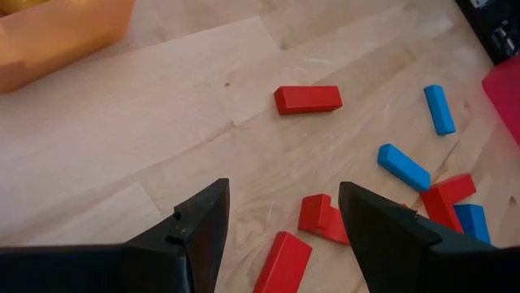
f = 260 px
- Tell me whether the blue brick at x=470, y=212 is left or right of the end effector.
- Right.
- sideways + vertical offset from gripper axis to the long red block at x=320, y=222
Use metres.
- 0.039 m to the right, 0.079 m down.
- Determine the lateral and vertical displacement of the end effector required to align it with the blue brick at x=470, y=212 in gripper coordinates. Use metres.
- 0.249 m to the right, 0.129 m down.
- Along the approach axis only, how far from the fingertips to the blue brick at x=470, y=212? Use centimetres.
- About 18.4 cm.
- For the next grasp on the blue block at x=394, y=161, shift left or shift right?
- Right.
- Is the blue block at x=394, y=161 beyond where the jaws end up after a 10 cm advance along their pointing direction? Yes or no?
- Yes.
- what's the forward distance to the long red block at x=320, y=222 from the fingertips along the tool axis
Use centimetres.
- About 9.2 cm.
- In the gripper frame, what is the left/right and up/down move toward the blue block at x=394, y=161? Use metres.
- 0.143 m to the right, 0.062 m down.
